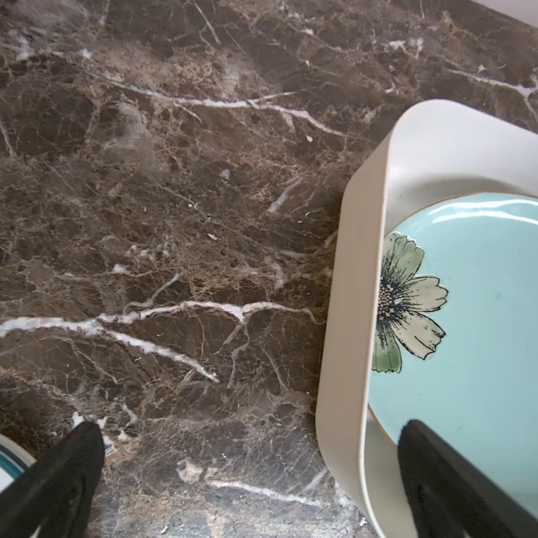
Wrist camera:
Operator: how far sideways is the round teal glazed plate seen at (529, 322) from the tool tip
Robot: Right: 23.2cm.
Operator: How far forward along the approach axis does the round teal glazed plate seen at (529, 322) sit relative to the gripper's fingertips?
Robot: 14.0cm.
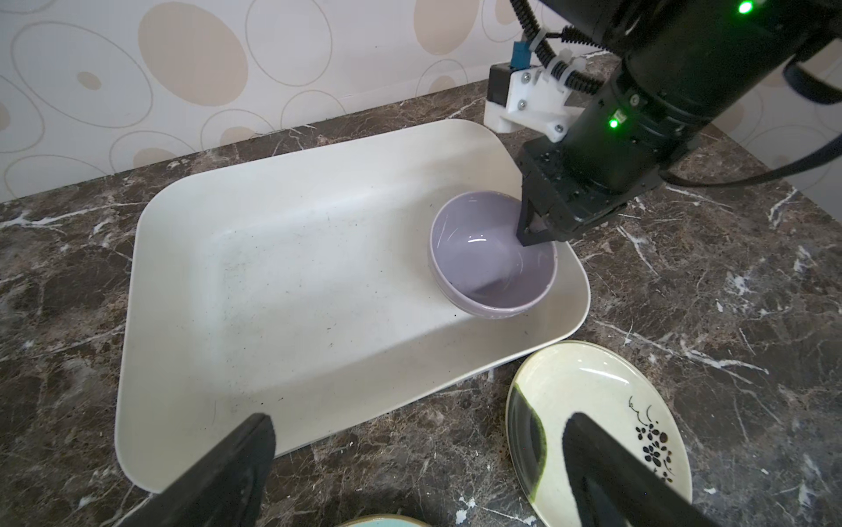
Operator: how far sideways is the lavender bowl seen at (495, 277) from the tool tip
Robot: Right: 8.1cm.
Operator: How far forward along the approach axis does the cream plate seen at (574, 377) sit relative to the gripper's fingertips?
Robot: 14.2cm.
